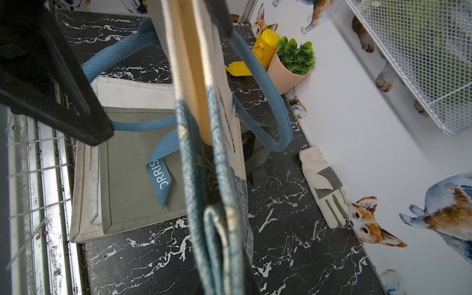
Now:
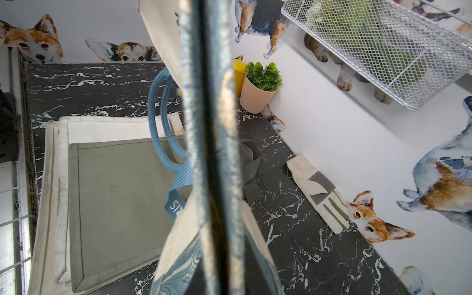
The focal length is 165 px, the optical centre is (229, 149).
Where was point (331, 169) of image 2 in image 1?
[343, 167]
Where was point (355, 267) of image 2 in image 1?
[340, 259]
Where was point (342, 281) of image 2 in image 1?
[324, 268]
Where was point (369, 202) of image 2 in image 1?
[372, 207]
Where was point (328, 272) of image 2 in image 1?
[313, 258]
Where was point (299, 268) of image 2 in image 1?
[288, 250]
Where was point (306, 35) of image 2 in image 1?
[355, 18]
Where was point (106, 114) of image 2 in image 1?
[131, 76]
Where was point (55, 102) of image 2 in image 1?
[85, 56]
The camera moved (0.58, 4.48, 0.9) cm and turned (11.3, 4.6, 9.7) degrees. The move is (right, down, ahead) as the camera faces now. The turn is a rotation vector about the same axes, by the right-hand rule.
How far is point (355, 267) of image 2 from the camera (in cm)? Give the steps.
In image 1: (340, 259)
Lens distortion: small, but non-square pixels can throw off triangulation
Estimated depth ≈ 44.9 cm
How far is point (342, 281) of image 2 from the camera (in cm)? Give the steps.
In image 1: (324, 268)
Lens distortion: small, but non-square pixels can throw off triangulation
Estimated depth ≈ 41.7 cm
